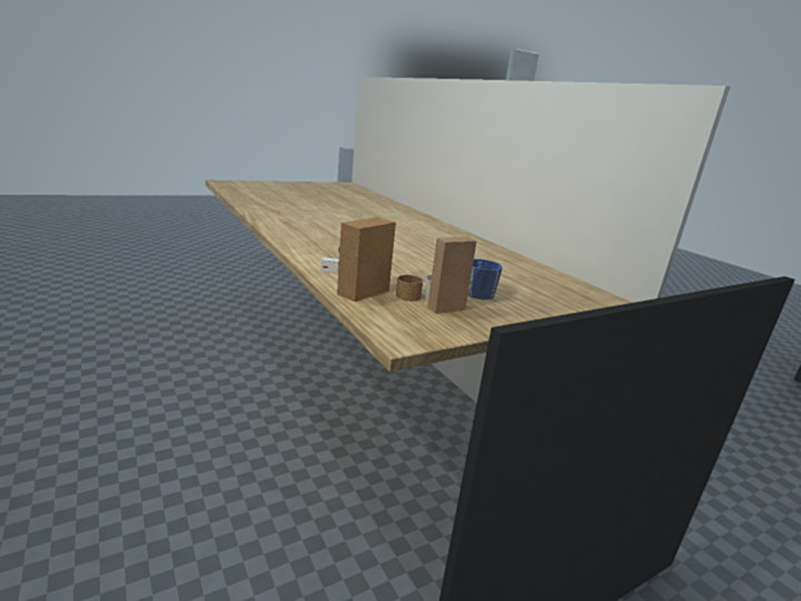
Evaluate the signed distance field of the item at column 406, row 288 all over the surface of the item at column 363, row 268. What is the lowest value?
24 mm.
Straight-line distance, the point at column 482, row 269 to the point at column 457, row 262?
131 mm.
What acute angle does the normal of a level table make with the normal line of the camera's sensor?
68°.
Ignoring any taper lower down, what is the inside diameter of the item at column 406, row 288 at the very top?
58 mm.
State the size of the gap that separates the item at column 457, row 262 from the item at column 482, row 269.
66 mm.
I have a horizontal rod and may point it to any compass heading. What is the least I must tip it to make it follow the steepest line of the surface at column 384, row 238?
90°.
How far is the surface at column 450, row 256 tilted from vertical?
0°.
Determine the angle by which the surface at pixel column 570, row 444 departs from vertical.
0°.
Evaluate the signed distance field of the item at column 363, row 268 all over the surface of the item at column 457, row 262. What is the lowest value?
128 mm.
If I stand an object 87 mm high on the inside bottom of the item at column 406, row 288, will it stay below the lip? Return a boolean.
False
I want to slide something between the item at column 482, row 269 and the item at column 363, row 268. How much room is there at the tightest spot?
191 mm.
